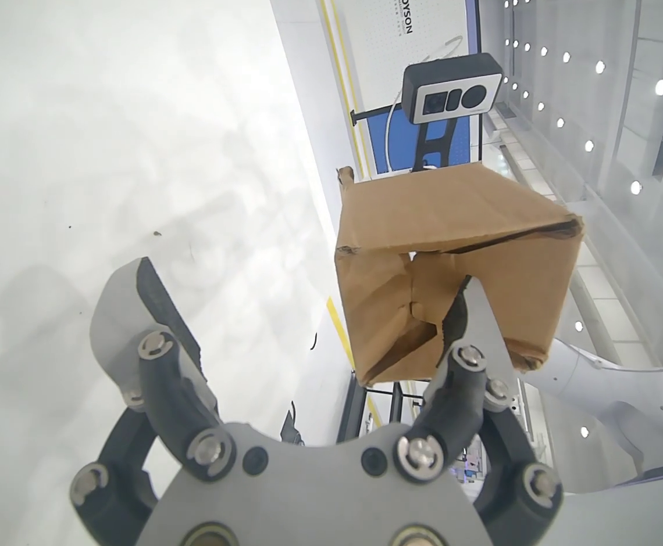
Give me the depth of the spot at pixel (470, 127).
[a] 124.3 cm [b] 246.0 cm
Answer:
[b]
please estimate depth for the spot at pixel (288, 370)
[a] 42.5 cm [b] 71.2 cm
Answer:
[a]
how much deeper in the frame is the spot at pixel (591, 56) than the spot at pixel (55, 169)
[a] 890.5 cm [b] 415.4 cm
Answer:
[b]
What's the depth to the spot at pixel (427, 367)?
[a] 13.6 cm [b] 6.5 cm [c] 58.5 cm [d] 28.2 cm
Answer:
[a]
Compute the depth of the spot at pixel (466, 305) in camera coordinates.
[a] 5.0 cm [b] 49.5 cm [c] 23.0 cm [d] 10.7 cm
Answer:
[d]
What's the range from the camera to the spot at pixel (313, 15)?
[a] 107.5 cm [b] 192.9 cm
Answer:
[b]
